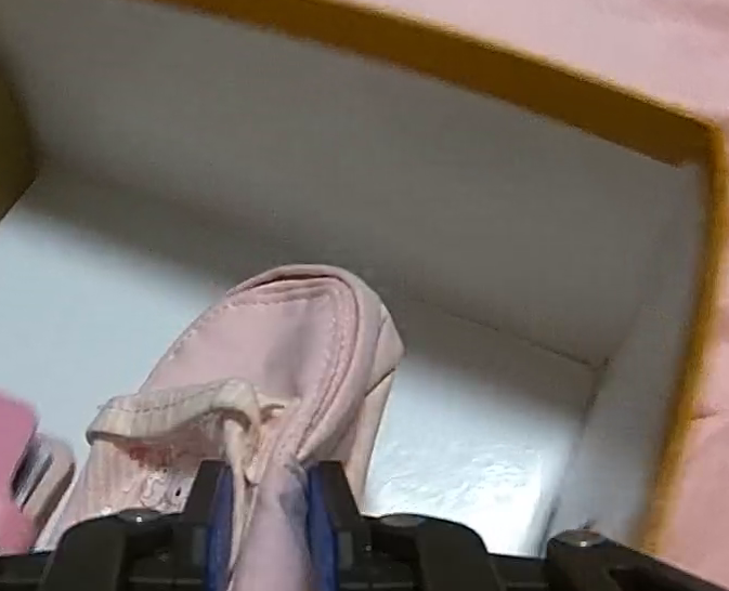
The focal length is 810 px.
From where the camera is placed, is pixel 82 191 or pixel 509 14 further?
pixel 509 14

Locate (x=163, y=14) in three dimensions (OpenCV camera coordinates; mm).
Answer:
(-59, -84, 226)

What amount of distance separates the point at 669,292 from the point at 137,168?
0.627 feet

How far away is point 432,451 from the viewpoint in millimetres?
251

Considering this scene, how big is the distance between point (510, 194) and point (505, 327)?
61mm

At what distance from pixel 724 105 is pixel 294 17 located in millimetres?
231

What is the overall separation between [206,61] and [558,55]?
18.0 cm

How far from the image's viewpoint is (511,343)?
0.273 m

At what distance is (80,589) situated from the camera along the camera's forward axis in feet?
0.250

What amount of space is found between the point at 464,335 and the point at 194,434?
14.5 cm

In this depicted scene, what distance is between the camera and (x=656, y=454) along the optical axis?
0.148 metres

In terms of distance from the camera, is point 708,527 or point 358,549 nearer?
point 358,549

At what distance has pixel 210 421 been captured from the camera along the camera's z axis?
0.474 feet

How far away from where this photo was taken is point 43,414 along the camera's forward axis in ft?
0.819

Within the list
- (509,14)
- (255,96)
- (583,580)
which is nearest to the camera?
(583,580)

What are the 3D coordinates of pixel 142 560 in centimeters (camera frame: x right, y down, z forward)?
(-2.7, 3.3, 9.3)

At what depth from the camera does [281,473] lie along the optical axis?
135 mm

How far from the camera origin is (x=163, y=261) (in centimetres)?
28.7

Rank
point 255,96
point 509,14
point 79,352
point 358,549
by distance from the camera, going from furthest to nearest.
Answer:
point 509,14 → point 79,352 → point 255,96 → point 358,549

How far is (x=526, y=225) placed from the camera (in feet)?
0.765

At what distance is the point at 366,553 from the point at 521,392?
6.76 inches

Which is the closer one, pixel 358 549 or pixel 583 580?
pixel 583 580

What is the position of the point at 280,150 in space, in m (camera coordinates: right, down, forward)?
(-0.026, -0.046, 0.252)
